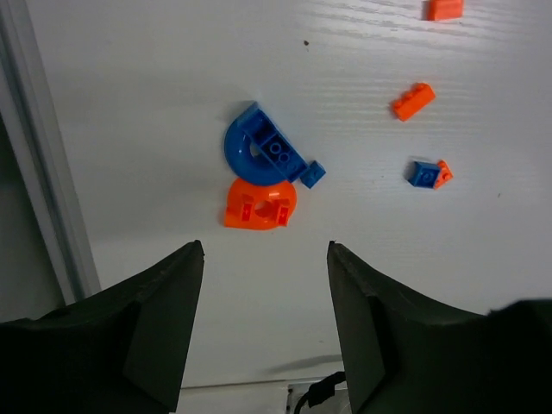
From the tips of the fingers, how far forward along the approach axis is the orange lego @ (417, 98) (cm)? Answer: ~10.0cm.
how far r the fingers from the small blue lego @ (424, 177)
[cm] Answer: ~14.1cm.
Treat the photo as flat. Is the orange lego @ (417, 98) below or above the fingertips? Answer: Above.
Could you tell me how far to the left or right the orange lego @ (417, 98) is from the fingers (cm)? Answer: 9.1cm to the right.
